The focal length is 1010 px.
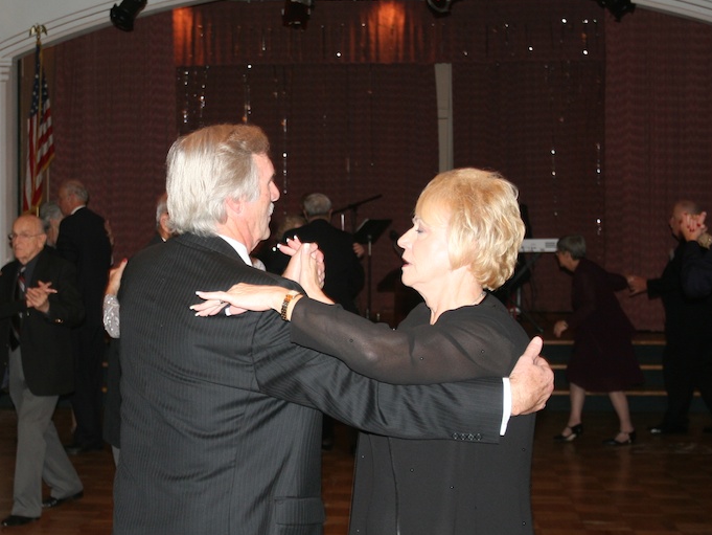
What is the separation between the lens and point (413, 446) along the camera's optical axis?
1837 mm

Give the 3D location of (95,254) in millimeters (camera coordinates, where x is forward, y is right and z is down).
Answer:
(6738, -1755, -84)

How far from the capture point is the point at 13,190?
915 cm

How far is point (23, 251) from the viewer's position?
4.77 meters

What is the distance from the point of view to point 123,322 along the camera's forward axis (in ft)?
5.95

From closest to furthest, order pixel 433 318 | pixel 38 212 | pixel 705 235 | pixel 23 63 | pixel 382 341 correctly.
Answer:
pixel 382 341
pixel 433 318
pixel 705 235
pixel 38 212
pixel 23 63

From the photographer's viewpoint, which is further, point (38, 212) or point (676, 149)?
point (676, 149)

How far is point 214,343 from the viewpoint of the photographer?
1.65 meters

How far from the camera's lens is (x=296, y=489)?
1.71m

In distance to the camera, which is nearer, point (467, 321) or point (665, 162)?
point (467, 321)

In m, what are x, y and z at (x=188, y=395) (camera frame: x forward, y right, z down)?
(1.68, -0.28, 0.21)

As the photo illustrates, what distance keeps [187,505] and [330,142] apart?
1044cm

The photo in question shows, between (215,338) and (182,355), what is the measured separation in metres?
0.08

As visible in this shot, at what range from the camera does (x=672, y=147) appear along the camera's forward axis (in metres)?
10.6

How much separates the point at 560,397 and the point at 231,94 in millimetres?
5682

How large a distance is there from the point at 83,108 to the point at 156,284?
10089mm

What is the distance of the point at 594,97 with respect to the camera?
38.4 ft

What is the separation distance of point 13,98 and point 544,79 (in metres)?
5.95

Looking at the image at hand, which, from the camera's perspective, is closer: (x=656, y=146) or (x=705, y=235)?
(x=705, y=235)

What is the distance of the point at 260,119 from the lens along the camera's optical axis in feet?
38.9

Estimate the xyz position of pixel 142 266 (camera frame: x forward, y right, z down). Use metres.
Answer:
(1.82, -0.39, 0.00)

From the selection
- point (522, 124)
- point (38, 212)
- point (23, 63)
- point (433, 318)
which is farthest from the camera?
point (522, 124)

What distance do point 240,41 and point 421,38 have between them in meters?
2.03
